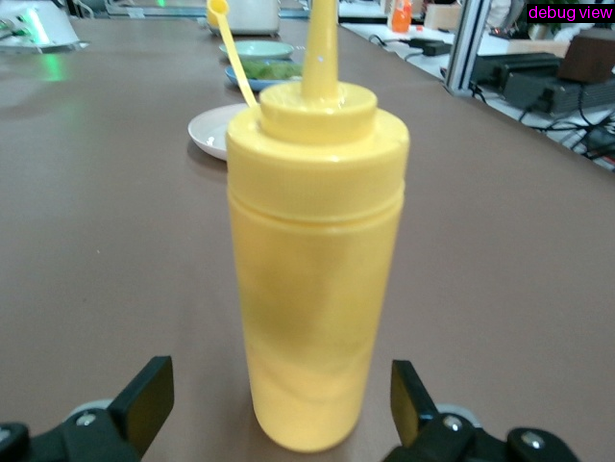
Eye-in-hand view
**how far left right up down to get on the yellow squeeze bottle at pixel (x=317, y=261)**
0.013 m right, then 0.056 m up.

